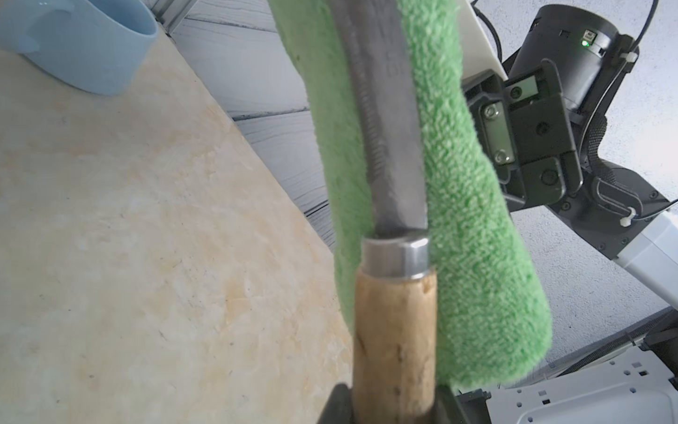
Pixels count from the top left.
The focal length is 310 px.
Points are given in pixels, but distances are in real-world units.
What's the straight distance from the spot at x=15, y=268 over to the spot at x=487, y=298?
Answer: 0.305 metres or so.
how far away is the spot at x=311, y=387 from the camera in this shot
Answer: 0.389 metres from the camera.
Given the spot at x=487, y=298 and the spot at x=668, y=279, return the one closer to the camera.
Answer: The spot at x=487, y=298, it seems.
